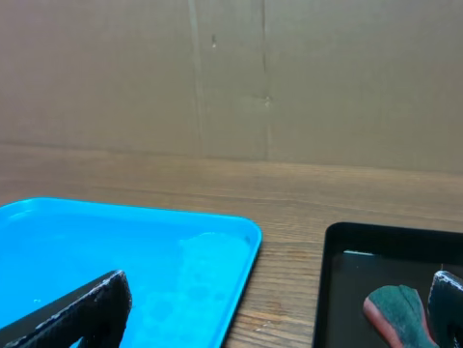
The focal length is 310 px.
**Along the viewing direction, how far away is the tray at (50,242)? Measure in centimeters. No need to be exact.**
42cm.

**Side offset from my fingertips to the tray at (50,242)? Measure in centimeters. No need to be exact.**
Left by 31cm.

